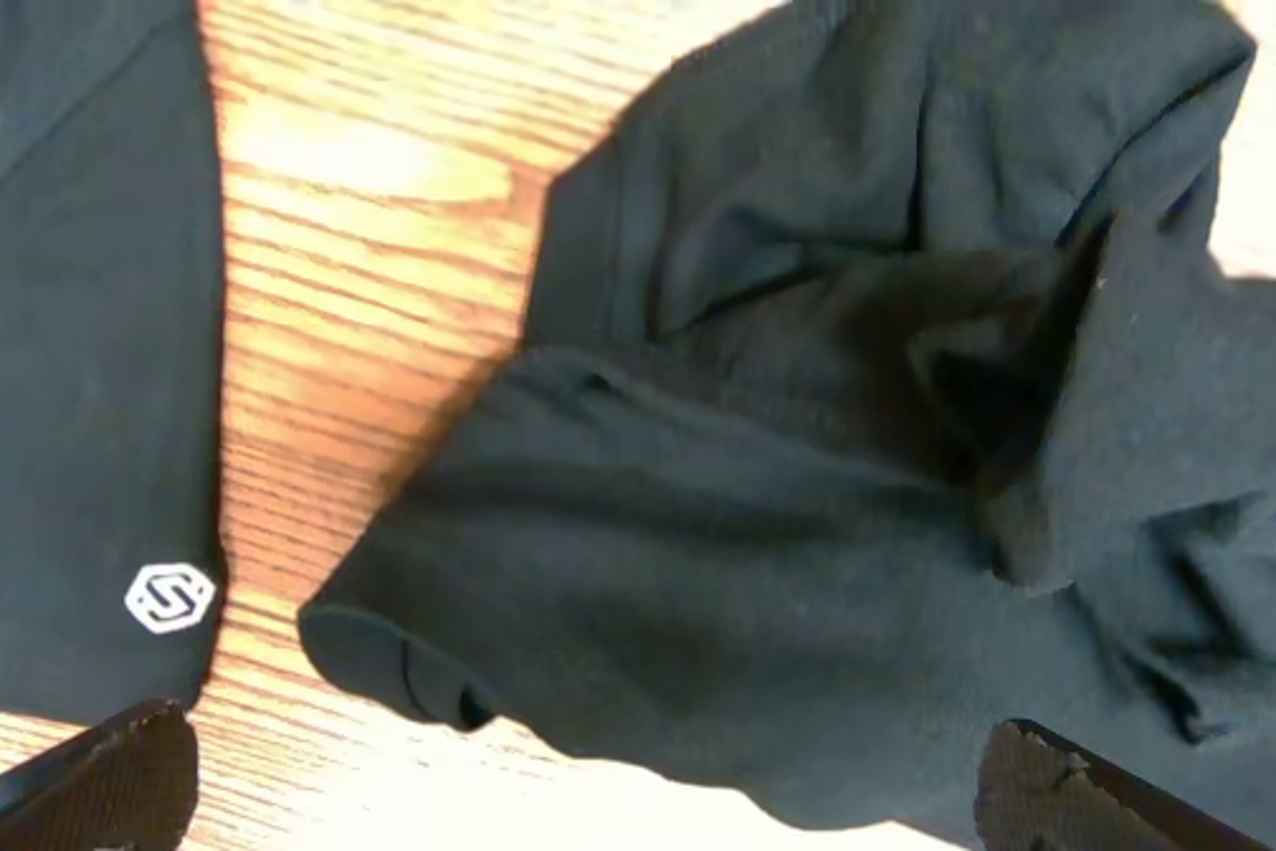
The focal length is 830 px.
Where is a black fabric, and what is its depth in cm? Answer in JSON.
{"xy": [79, 244], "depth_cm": 20.5}
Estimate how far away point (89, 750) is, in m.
0.078
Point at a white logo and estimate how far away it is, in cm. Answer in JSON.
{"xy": [170, 593], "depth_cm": 20.6}
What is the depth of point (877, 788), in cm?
20.4
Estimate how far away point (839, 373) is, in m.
0.197
